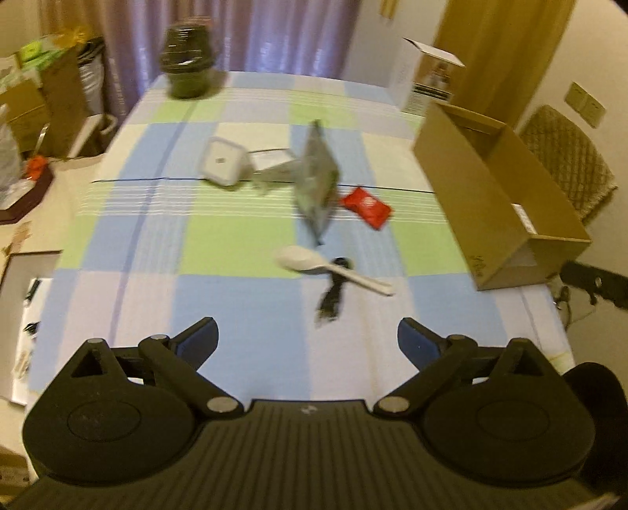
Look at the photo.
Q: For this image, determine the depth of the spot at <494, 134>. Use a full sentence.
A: The spot at <494, 134> lies at roughly 52.6 cm from the camera.
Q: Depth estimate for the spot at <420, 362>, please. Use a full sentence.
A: The camera sees the spot at <420, 362> at a depth of 10.6 cm.
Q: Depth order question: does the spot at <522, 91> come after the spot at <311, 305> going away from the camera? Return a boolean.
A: True
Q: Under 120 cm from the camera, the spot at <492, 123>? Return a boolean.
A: True
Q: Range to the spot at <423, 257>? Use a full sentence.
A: From the look of it, the spot at <423, 257> is 40.7 cm from the camera.
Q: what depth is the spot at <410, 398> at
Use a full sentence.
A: The distance between the camera and the spot at <410, 398> comes out to 6.2 cm.
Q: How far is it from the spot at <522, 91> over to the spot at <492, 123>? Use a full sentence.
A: The 3D distance between the spot at <522, 91> and the spot at <492, 123> comes to 56.9 cm.
